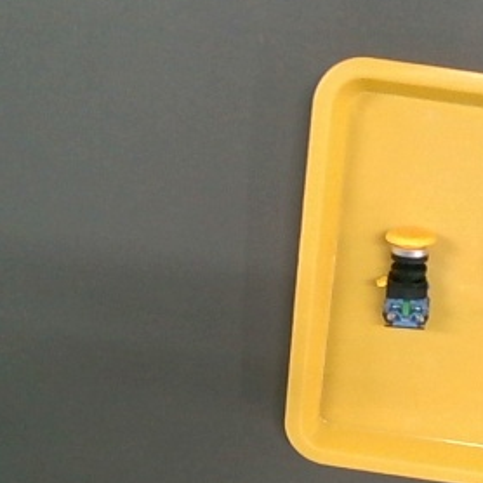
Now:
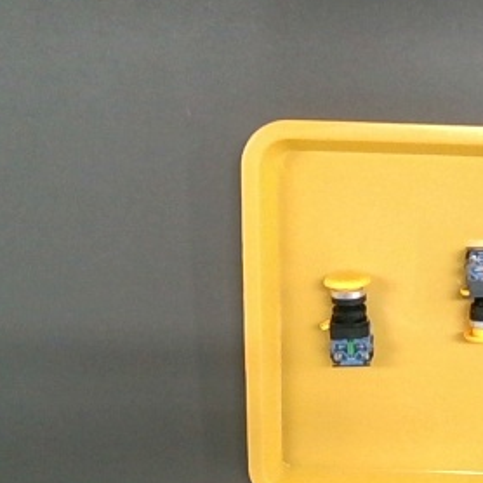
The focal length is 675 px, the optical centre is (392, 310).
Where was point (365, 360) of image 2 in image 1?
[419, 323]
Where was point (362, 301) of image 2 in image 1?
[423, 261]
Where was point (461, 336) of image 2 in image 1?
out of view
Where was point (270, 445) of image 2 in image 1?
[309, 399]
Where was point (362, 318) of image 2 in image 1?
[421, 279]
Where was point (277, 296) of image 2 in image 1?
[334, 245]
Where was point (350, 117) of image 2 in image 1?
[434, 61]
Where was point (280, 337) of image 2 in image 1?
[332, 289]
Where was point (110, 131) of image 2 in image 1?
[176, 50]
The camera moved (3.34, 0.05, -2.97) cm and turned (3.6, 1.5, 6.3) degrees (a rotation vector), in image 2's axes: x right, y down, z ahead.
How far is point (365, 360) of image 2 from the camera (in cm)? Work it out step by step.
Same point in image 1: (419, 323)
Lens distortion: small
With the camera's turn undone = (419, 323) rotated by (-3.6, -1.5, -6.3) degrees = (405, 363)
Shift in x = 405 - 365 = 40 px
Pixels from centre = 405 - 392 = 13 px
Depth = (focal length × move right - pixels from centre × move ahead) / shift = (675 × 3.34 - 13 × (-2.97)) / 40 = (2254.5 - (-38.61)) / 40 = 2293.11 / 40 = 57.3 cm
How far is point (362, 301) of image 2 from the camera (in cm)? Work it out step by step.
Same point in image 1: (423, 261)
Lens distortion: small
With the camera's turn undone = (423, 261) rotated by (-3.6, -1.5, -6.3) degrees = (402, 301)
Shift in x = 402 - 362 = 40 px
Pixels from centre = 402 - 392 = 10 px
Depth = (focal length × move right - pixels from centre × move ahead) / shift = (675 × 3.34 - 10 × (-2.97)) / 40 = (2254.5 - (-29.7)) / 40 = 2284.2 / 40 = 57.1 cm
